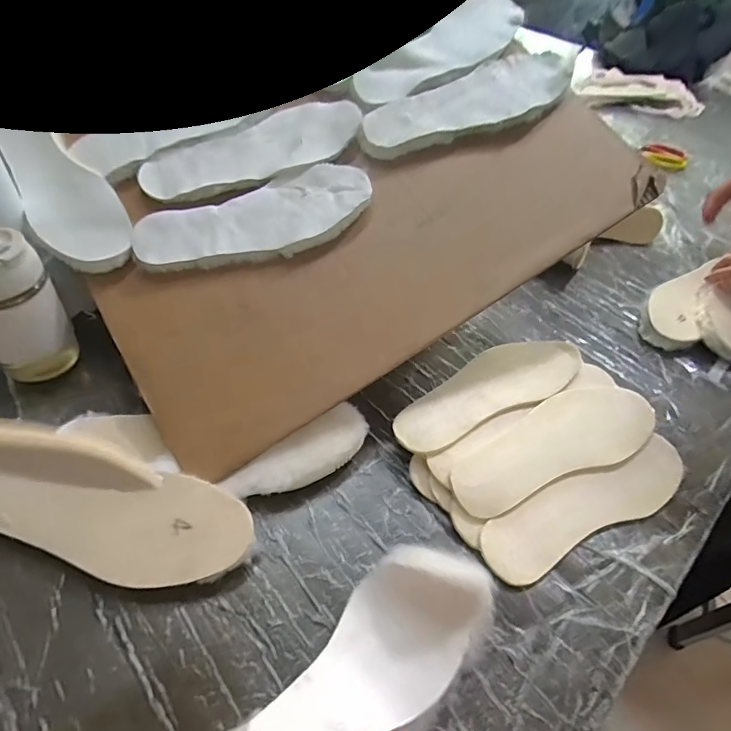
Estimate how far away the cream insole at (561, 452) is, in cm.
48.9
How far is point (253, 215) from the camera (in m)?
0.492
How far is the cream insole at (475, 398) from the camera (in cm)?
52.6
